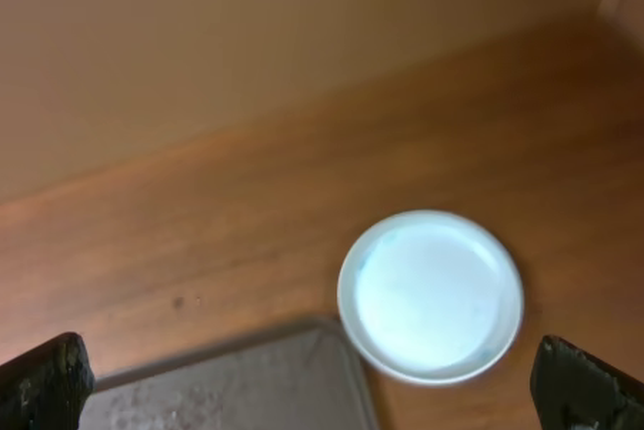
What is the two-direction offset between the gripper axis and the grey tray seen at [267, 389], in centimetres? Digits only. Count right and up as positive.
-4.6, -32.3
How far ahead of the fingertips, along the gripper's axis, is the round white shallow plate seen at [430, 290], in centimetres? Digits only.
34.1
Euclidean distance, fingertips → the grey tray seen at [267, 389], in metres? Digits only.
0.431
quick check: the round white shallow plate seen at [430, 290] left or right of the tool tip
right
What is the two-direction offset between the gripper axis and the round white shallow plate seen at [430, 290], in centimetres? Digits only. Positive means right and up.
12.9, -24.1
